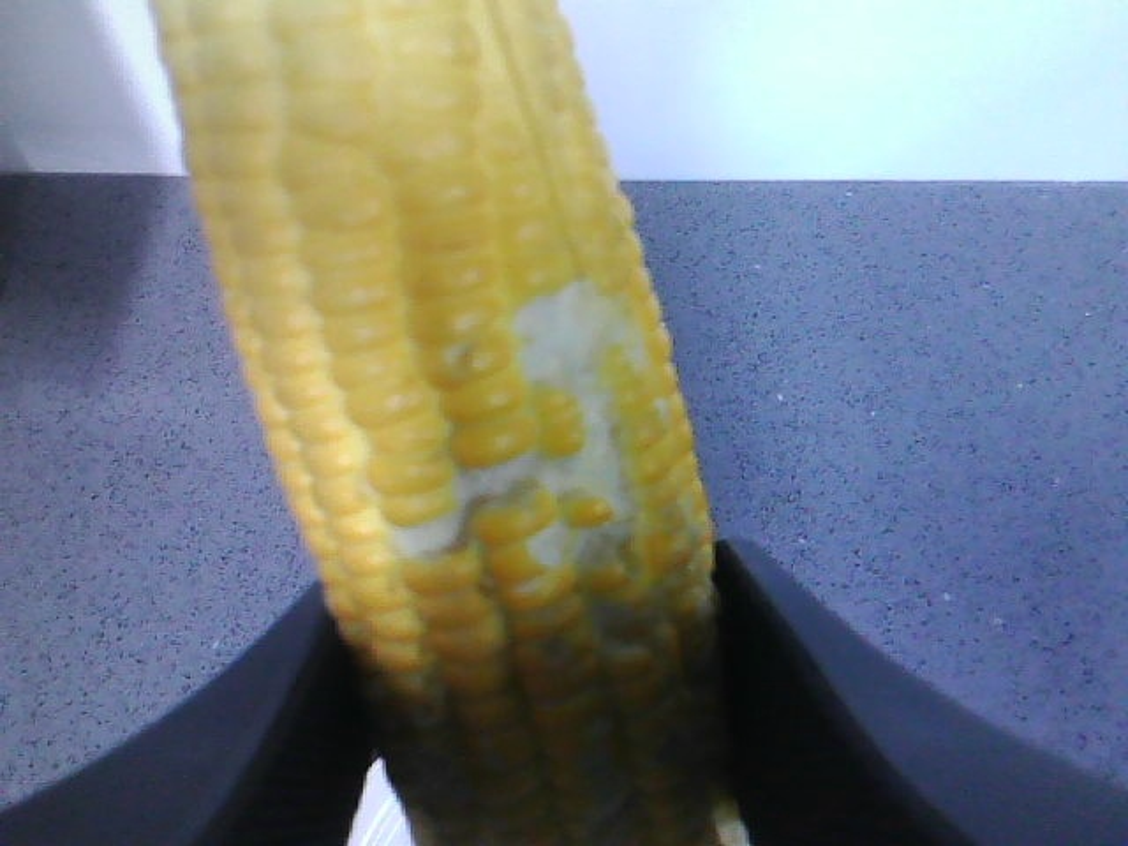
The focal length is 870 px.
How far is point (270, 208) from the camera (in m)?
0.08
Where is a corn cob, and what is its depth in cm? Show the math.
Location: (452, 342)
Edge pixels: (277, 465), (671, 356)
Size in pixels = √((671 − 277)² + (465 − 356)²) = 409 px
Physical size ≈ 4.3 cm
Distance from the camera = focal length × physical size / size in pixels = 870 × 4.3 / 409 = 9.1 cm
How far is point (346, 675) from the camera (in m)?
0.10
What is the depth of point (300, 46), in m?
0.08
